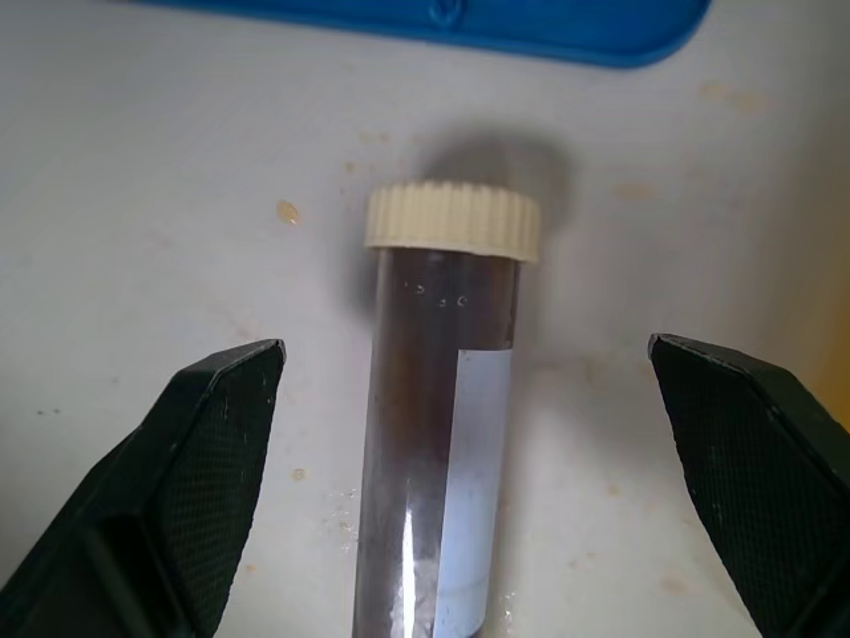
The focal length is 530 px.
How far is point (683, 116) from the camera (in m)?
0.116
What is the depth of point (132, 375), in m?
0.151
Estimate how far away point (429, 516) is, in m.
0.105
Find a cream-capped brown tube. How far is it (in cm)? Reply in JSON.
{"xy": [453, 242], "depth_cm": 9.9}
